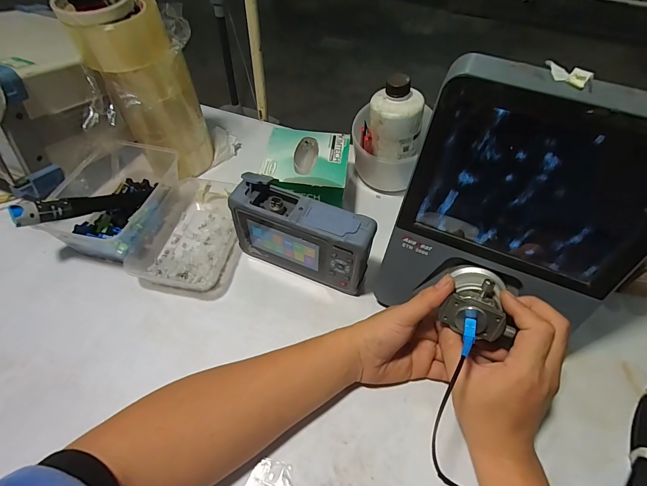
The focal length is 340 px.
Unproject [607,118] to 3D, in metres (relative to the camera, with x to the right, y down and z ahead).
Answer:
(0.197, -0.086, 0.237)

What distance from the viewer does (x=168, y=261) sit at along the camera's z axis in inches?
17.83

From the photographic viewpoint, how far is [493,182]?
0.298m

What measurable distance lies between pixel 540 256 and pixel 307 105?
169.8 centimetres

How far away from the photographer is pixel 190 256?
1.504ft

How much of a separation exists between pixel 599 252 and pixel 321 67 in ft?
7.631

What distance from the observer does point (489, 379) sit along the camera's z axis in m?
0.299

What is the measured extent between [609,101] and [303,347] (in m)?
0.317

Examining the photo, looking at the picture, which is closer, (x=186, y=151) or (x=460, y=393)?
(x=460, y=393)

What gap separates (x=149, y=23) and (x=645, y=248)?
1.825 feet

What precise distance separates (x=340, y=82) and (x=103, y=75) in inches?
80.27

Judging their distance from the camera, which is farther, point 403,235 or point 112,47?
point 112,47

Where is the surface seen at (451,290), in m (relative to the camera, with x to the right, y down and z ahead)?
(0.118, 0.044, 0.315)

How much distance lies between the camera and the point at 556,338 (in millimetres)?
291

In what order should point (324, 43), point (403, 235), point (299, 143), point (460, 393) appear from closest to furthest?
point (460, 393), point (403, 235), point (299, 143), point (324, 43)

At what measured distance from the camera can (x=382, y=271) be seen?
39.5 centimetres

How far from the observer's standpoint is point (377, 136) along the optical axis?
1.560ft

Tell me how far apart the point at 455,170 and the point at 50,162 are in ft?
1.644

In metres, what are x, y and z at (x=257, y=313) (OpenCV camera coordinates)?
(-0.082, 0.088, 0.427)

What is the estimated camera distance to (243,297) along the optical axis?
43.8cm

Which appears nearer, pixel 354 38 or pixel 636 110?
pixel 636 110

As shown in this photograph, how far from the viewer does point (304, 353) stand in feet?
1.112

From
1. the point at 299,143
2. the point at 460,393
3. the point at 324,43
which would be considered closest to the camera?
the point at 460,393
